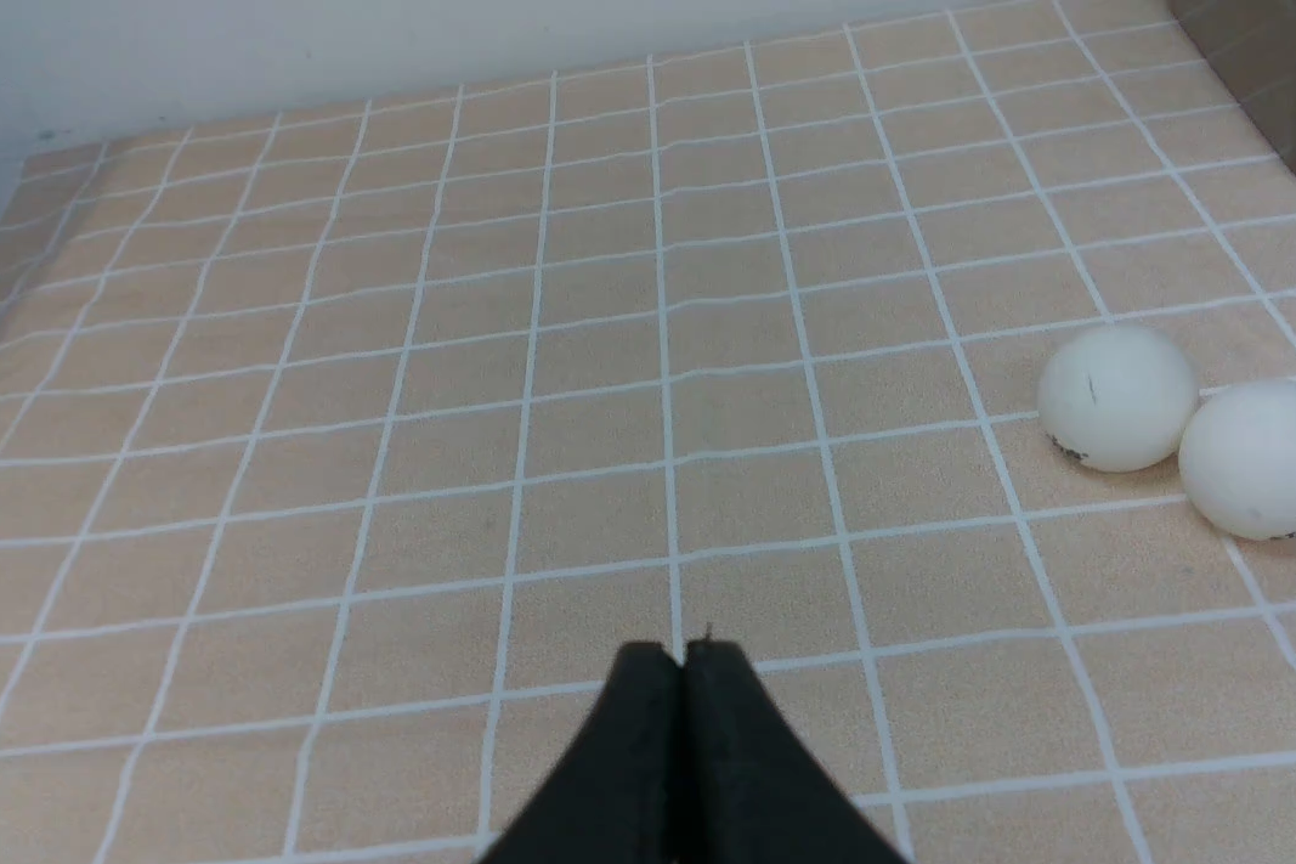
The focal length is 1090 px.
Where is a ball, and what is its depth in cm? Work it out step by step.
Position in the image: (1120, 380)
Endpoints: (1084, 465), (1147, 328)
Size in the image = sqrt((1147 - 1084)**2 + (465 - 328)**2) = 151 px
Physical size ~ 3.9 cm
Distance from the camera = focal length * physical size / size in the image = 1090 * 3.9 / 151 = 28.2 cm
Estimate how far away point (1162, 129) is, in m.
0.422
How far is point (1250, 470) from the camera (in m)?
0.260
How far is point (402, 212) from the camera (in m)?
0.470
